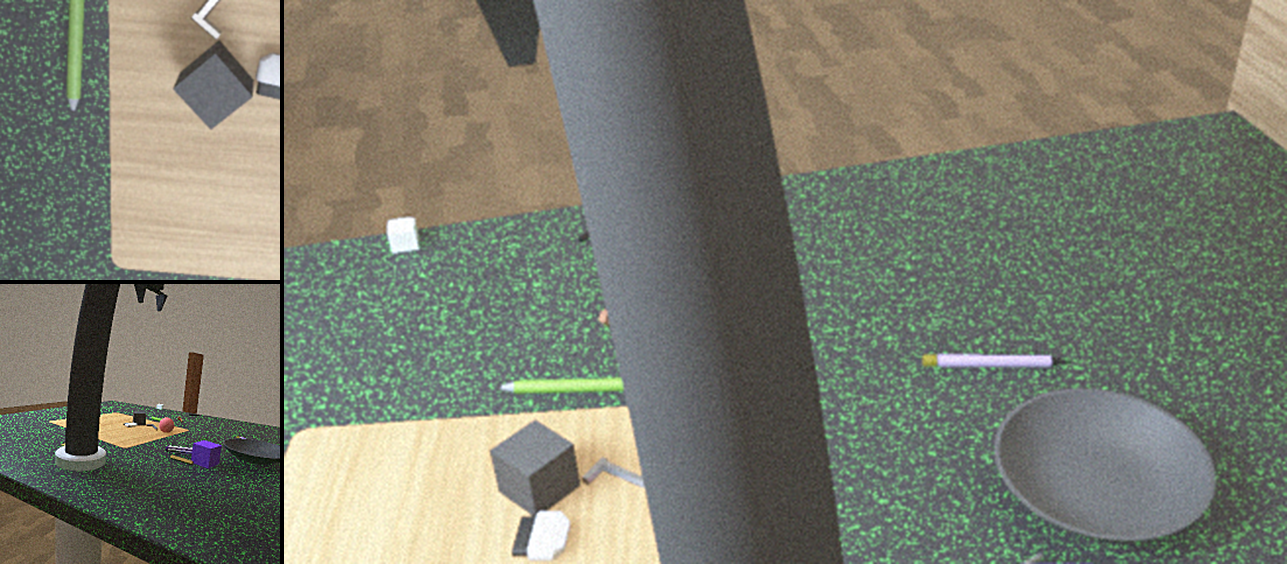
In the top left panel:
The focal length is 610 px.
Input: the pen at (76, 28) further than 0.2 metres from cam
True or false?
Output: True.
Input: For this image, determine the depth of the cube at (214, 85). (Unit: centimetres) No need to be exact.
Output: Approximately 40 centimetres.
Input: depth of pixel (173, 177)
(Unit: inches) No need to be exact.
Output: Approximately 19 inches.
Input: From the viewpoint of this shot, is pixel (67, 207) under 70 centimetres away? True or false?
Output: True.
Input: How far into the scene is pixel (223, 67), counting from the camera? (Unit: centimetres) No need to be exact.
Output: Approximately 39 centimetres.
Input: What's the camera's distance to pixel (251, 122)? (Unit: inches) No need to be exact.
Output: Approximately 18 inches.
